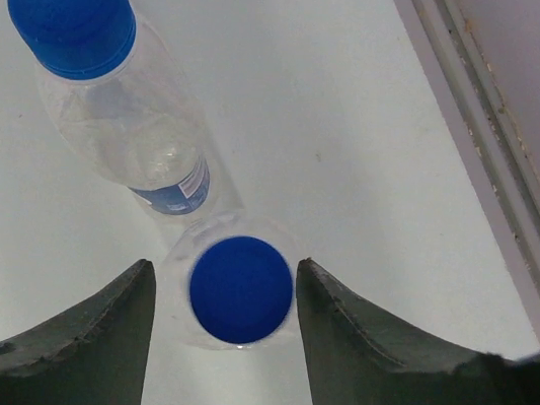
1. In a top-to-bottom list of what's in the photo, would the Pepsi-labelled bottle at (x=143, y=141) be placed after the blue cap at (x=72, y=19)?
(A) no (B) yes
B
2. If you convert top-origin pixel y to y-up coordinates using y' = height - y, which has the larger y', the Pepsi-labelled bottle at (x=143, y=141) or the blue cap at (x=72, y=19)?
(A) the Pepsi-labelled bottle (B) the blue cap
B
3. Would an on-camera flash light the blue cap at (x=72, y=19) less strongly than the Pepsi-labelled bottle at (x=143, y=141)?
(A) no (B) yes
A
